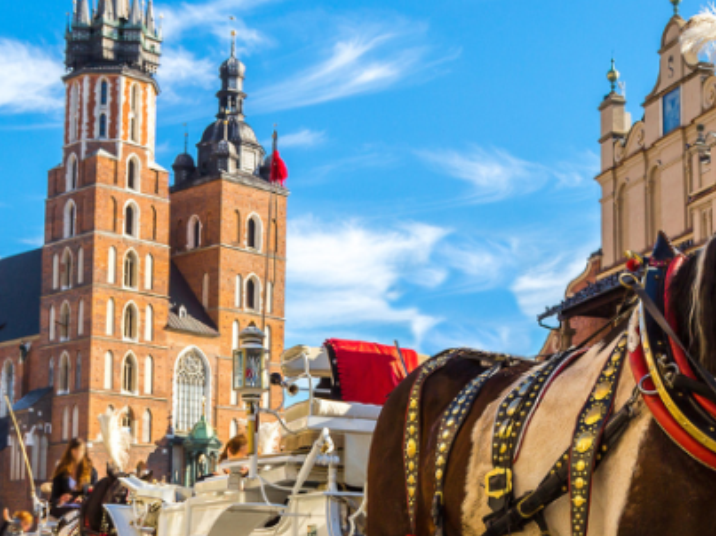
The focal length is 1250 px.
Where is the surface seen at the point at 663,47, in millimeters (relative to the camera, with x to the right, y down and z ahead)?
(8330, -6004, 34057)

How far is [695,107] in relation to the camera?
32083 millimetres

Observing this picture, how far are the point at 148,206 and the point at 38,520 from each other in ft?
207

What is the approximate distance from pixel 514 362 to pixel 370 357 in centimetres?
202

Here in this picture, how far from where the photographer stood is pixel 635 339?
4.22 m

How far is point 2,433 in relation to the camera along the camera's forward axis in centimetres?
7212

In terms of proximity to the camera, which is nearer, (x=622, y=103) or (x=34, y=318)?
(x=622, y=103)

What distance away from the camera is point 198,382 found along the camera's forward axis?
2977 inches

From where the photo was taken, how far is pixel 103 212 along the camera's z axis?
7460cm

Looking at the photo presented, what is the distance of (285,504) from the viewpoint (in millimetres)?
7272

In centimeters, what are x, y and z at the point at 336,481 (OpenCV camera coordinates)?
(-12, 121, 701)

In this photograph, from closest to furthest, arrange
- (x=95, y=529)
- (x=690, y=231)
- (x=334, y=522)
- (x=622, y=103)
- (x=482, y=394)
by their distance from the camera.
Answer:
(x=482, y=394) → (x=334, y=522) → (x=95, y=529) → (x=690, y=231) → (x=622, y=103)

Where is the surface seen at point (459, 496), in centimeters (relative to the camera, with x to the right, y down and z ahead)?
(42, 94, 508)

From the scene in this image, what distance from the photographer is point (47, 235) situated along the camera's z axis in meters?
76.9

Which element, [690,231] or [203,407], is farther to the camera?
[203,407]

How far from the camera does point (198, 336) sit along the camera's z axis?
76.2 m

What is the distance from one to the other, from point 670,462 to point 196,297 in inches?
3049

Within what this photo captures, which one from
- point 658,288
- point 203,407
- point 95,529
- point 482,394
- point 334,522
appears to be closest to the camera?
point 658,288

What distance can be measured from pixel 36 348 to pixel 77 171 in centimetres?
1076

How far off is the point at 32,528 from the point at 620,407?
13.1 metres

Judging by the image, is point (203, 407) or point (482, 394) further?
point (203, 407)

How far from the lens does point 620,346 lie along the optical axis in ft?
14.3

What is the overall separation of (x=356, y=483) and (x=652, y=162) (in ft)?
93.7
